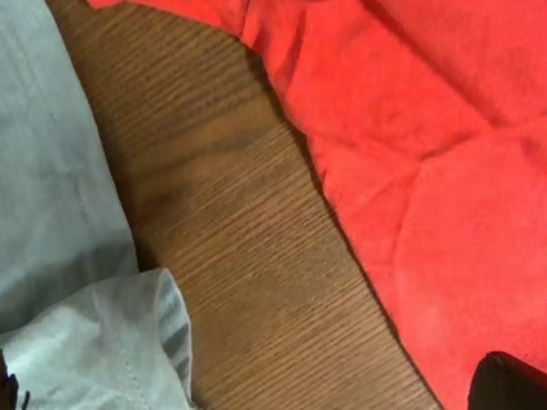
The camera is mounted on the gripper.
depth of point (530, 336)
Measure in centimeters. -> Approx. 19.5 cm
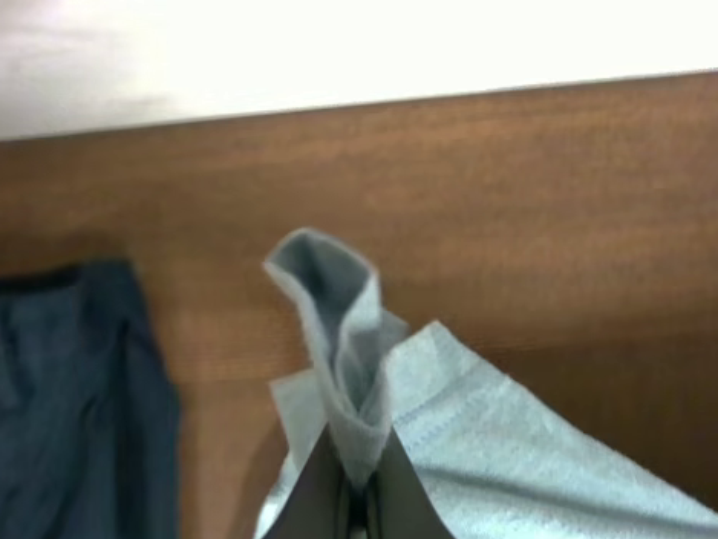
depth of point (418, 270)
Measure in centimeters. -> Approx. 27.3 cm
